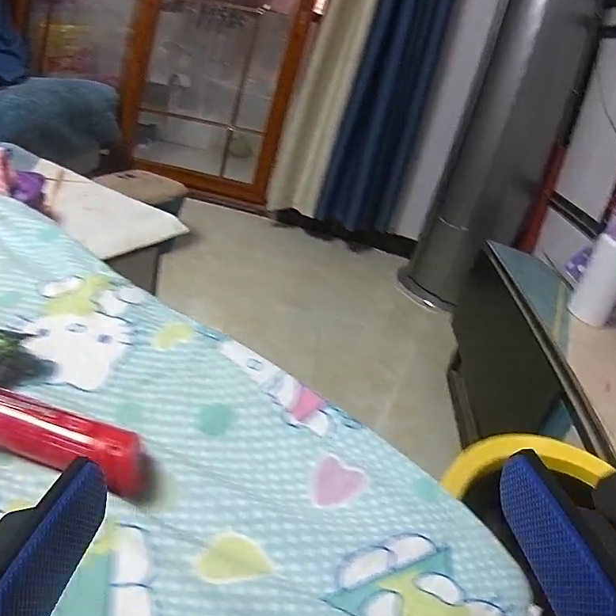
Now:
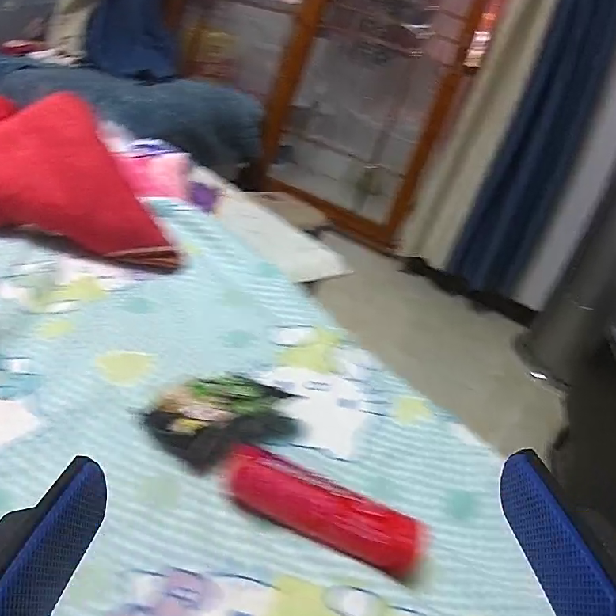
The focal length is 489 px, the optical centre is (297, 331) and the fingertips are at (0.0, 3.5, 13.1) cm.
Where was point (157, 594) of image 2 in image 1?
out of view
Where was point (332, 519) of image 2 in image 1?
[43, 440]
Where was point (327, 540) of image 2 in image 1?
[48, 462]
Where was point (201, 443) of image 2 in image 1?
out of view
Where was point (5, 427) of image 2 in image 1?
out of view
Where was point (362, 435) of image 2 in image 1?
[115, 365]
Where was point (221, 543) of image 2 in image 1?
out of view
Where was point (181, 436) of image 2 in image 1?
out of view
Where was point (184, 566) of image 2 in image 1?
out of view
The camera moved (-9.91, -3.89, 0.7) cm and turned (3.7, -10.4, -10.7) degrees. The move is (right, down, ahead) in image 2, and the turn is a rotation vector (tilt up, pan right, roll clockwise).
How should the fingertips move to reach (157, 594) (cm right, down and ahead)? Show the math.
Same point in image 1: out of view, so can't triangulate
Depth by eye: about 16.6 cm
Right of the camera: about -5.5 cm
Down from the camera: about 10.3 cm
Offset = (right, down, depth) - fingertips = (-5.5, 10.3, 16.6) - (0.0, 3.5, 13.1) = (-5.5, 6.8, 3.5) cm
Between the fingers? no
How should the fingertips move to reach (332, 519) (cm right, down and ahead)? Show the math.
Same point in image 1: (43, 440)
Lens distortion: too large to triangulate
Depth by eye: about 19.9 cm
Right of the camera: about 1.5 cm
Down from the camera: about 8.1 cm
Offset = (right, down, depth) - fingertips = (1.5, 8.1, 19.9) - (0.0, 3.5, 13.1) = (1.5, 4.6, 6.8) cm
Between the fingers? no
